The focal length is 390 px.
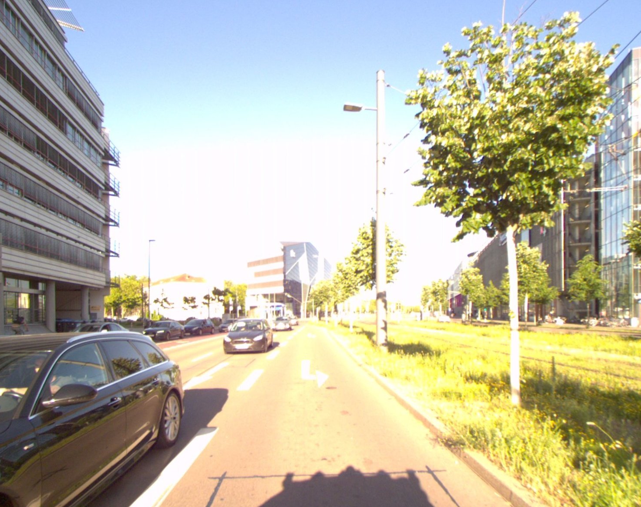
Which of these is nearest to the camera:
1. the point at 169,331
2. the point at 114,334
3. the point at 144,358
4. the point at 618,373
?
the point at 144,358

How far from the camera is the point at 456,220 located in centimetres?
621

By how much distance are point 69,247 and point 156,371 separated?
3132cm

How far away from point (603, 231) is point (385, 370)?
54.1 meters

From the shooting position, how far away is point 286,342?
75.0ft

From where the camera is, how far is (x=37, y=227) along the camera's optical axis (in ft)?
88.3

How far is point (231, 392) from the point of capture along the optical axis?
8.34m

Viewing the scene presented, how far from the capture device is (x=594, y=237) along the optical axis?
5680cm

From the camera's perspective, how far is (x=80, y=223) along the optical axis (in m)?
33.1

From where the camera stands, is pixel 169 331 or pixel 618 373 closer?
pixel 618 373

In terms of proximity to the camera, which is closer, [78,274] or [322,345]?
[322,345]

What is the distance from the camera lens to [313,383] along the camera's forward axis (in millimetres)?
9160

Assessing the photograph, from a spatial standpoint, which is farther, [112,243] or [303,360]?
[112,243]

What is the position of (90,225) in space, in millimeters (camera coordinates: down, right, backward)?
(-2295, -20201, -34597)

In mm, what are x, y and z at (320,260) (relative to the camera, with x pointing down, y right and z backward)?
(1726, -232, -73476)

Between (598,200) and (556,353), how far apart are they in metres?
50.9

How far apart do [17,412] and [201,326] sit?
32.5 meters

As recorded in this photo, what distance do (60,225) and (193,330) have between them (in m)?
12.6

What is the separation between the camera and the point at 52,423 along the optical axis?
236cm

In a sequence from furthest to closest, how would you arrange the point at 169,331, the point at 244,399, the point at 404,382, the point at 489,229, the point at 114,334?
the point at 169,331 > the point at 114,334 > the point at 404,382 > the point at 244,399 > the point at 489,229

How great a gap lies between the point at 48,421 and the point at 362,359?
1029 centimetres

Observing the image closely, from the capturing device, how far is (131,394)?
12.2 feet

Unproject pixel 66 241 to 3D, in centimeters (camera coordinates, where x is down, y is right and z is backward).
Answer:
(-82, -1948, -2984)
